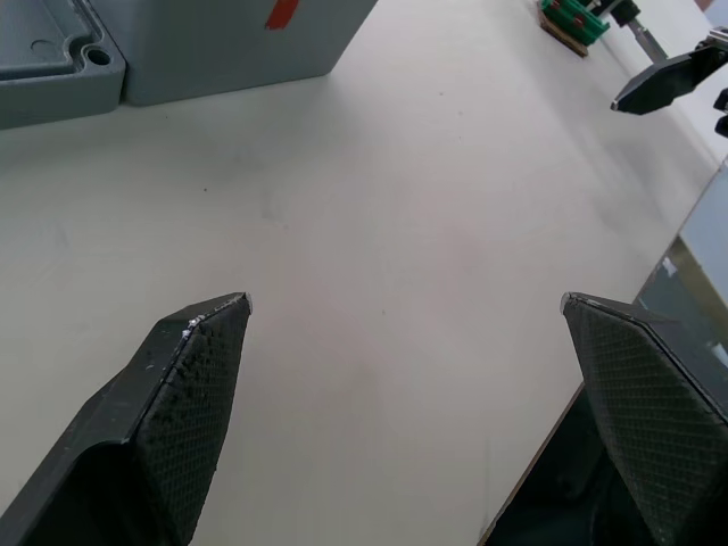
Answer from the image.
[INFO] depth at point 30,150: 0.105 m
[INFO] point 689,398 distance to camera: 0.061 m
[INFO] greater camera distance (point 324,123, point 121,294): point 324,123
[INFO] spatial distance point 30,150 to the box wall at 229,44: 0.057 m
